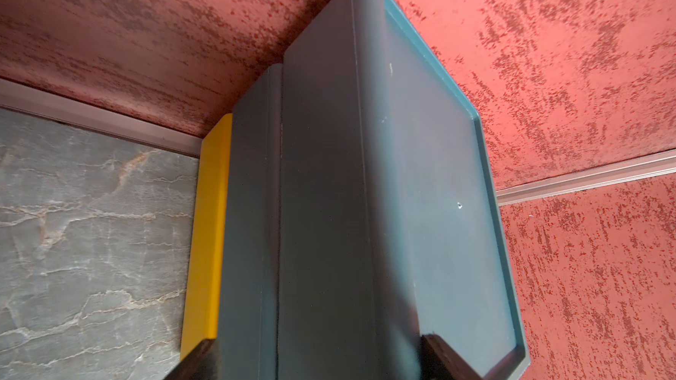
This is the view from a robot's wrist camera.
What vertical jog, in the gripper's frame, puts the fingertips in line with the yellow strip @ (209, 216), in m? Down by 0.021 m
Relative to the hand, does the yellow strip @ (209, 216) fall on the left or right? Left
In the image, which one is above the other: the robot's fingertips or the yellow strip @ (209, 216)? The yellow strip @ (209, 216)
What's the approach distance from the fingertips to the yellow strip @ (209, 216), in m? Roughly 0.131 m
